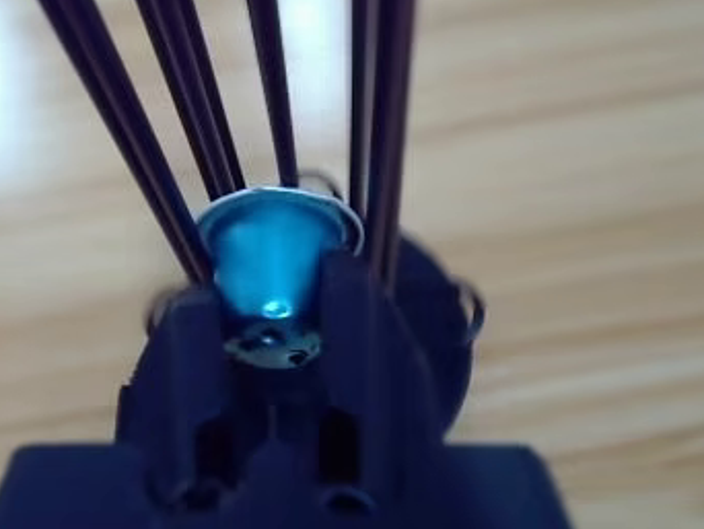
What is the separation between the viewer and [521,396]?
22.2cm

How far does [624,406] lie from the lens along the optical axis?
22.2 cm

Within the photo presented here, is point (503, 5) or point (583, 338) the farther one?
point (503, 5)

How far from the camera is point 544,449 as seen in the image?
21.4 cm

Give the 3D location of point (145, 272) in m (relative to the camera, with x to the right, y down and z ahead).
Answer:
(-0.083, 0.003, 0.238)

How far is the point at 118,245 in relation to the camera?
0.796 ft

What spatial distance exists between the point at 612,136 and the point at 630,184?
2.4cm

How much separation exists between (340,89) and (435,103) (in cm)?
4.2

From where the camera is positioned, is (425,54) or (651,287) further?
(425,54)

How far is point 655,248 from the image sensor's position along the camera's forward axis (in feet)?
0.821

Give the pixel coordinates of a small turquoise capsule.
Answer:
(268, 260)

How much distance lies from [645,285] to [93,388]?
209mm

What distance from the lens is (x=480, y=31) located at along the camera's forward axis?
11.78 inches

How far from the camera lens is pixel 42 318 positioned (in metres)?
0.227

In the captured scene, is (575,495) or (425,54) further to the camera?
(425,54)

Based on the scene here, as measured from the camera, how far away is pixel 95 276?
0.236 m

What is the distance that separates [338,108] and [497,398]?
14.2cm

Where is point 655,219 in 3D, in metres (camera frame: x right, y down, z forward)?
(0.117, -0.017, 0.256)
